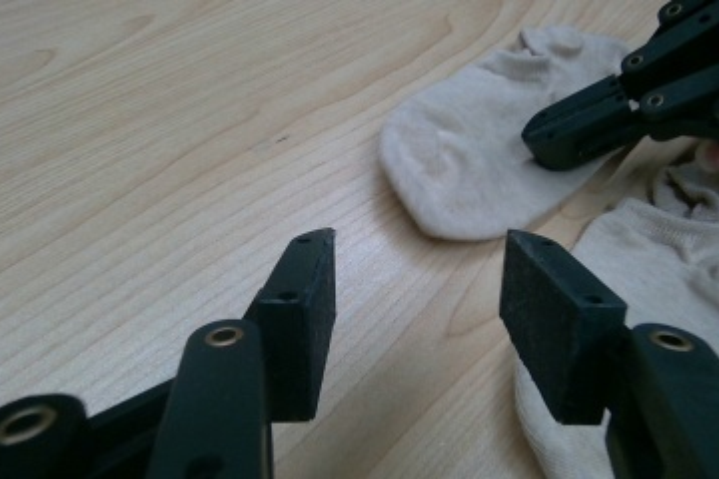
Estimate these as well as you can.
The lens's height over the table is 13.8 cm.
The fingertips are 4.0 cm off the table.
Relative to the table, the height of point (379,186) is 0.0 cm.
